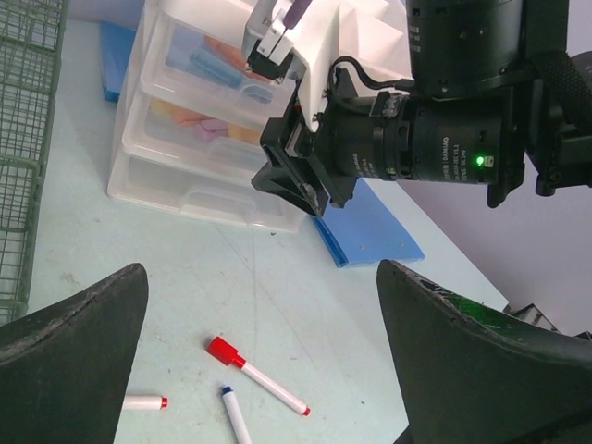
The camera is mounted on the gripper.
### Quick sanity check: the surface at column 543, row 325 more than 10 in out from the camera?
Yes.

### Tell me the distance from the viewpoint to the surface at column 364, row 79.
28.7 cm.

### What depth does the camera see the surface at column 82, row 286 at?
31.9 cm.

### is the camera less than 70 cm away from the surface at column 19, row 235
Yes.

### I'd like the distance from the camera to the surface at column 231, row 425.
31.1 cm.

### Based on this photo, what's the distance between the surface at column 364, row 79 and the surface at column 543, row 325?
60.5 cm.

